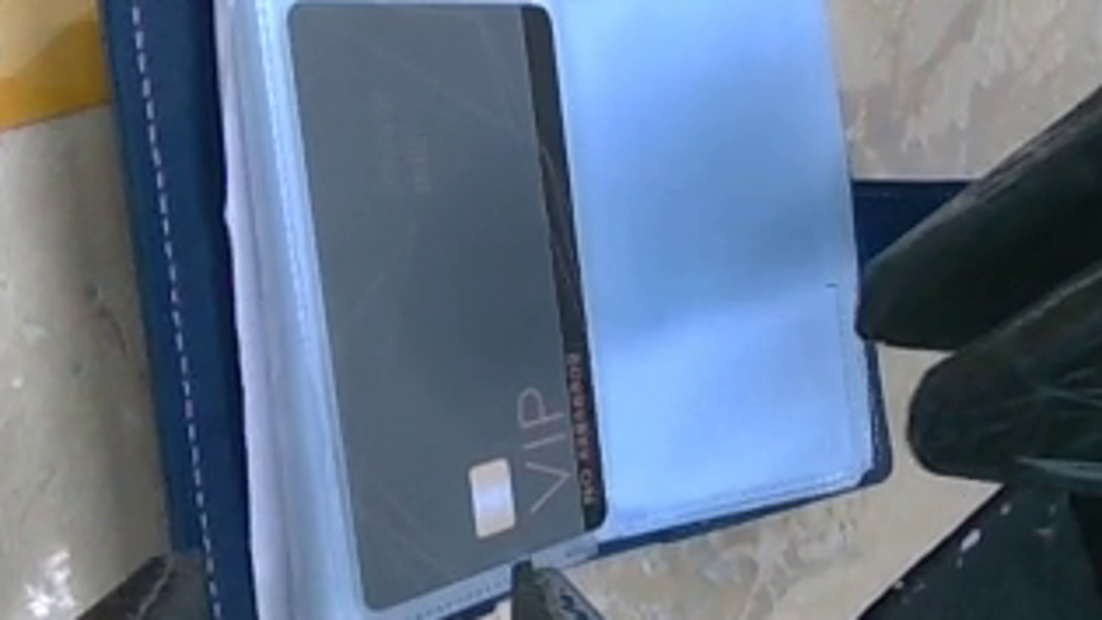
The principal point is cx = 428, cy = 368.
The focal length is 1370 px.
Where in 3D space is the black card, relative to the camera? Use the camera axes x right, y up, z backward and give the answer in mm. (0, 38, -198)
